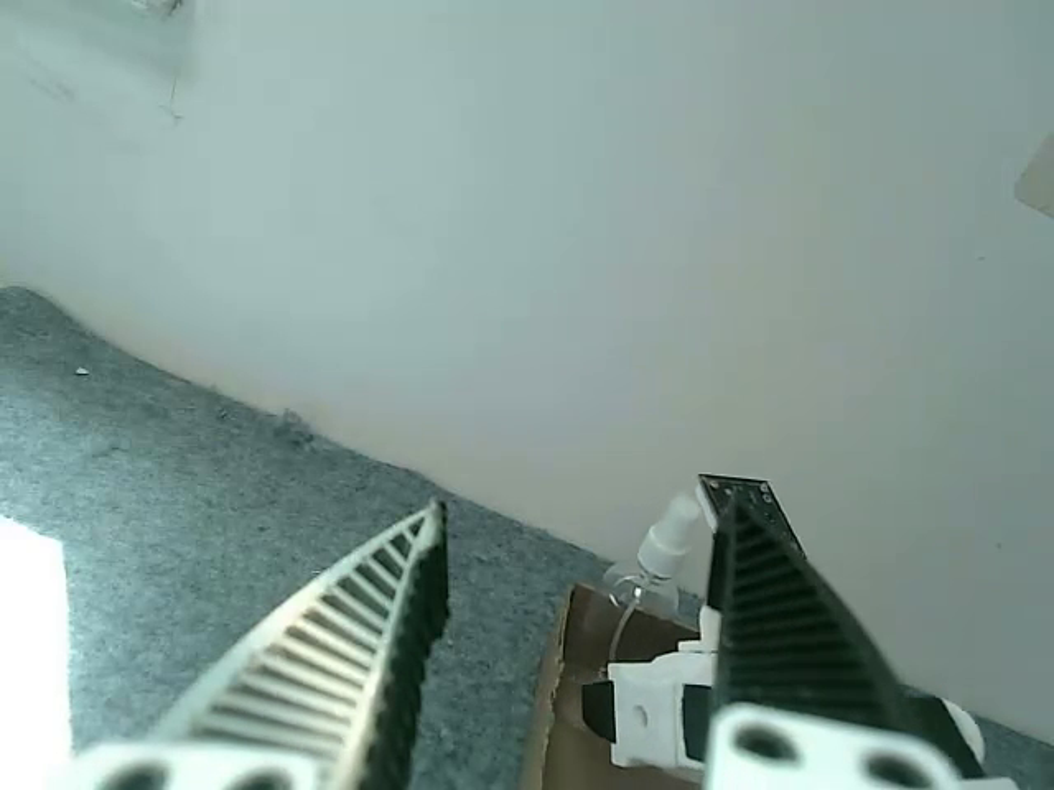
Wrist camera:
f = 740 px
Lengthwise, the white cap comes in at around 44mm.
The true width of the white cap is 21mm.
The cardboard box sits 392mm from the camera.
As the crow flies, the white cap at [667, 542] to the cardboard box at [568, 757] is 128mm.
